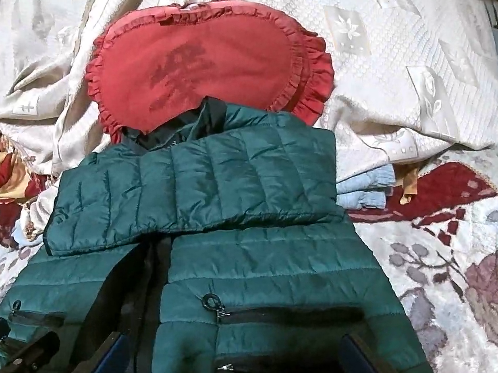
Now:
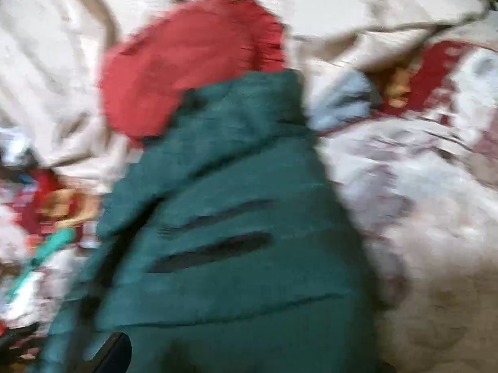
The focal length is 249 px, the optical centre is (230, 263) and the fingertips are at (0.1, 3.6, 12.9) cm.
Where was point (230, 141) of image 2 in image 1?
[275, 199]
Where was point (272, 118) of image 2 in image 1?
[323, 190]
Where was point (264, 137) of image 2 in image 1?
[316, 213]
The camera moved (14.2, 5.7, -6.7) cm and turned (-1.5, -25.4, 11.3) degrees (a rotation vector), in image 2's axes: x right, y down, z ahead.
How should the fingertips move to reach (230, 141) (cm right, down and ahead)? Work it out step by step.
In image 1: (275, 199)
Lens distortion: large, but it has little effect on this depth
Without the rotation = (275, 199) rotated by (1.5, 25.4, -11.3) degrees = (390, 157)
Parallax in x = 390 - 230 = 160 px
Pixels from centre = 390 - 230 = 160 px
Depth = (focal length * move right - pixels from centre * move ahead) / parallax = (249 * 14.2 - 160 * (-6.7)) / 160 = (3535.8 - (-1072)) / 160 = 4607.8 / 160 = 28.8 cm
Right of the camera: about -0.1 cm
Down from the camera: about -15.6 cm
From the fingertips = (right, down, depth) - fingertips = (-0.1, -15.6, 28.8) - (0.1, 3.6, 12.9) = (-0.2, -19.2, 15.9) cm
Would closing now pinch that exact spot? no
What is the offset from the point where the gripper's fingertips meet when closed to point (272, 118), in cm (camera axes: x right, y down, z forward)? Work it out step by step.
In image 1: (323, 190)
Lens distortion: large, but it has little effect on this depth
Without the rotation = (323, 190) rotated by (1.5, 25.4, -11.3) degrees = (462, 122)
Parallax in x = 462 - 272 = 190 px
Pixels from centre = 462 - 230 = 232 px
Depth = (focal length * move right - pixels from centre * move ahead) / parallax = (249 * 14.2 - 232 * (-6.7)) / 190 = (3535.8 - (-1554.4)) / 190 = 5090.2 / 190 = 26.8 cm
Right of the camera: about 5.1 cm
Down from the camera: about -18.1 cm
From the fingertips = (right, down, depth) - fingertips = (5.1, -18.1, 26.8) - (0.1, 3.6, 12.9) = (5.0, -21.7, 13.9) cm
Would closing now pinch that exact spot? no
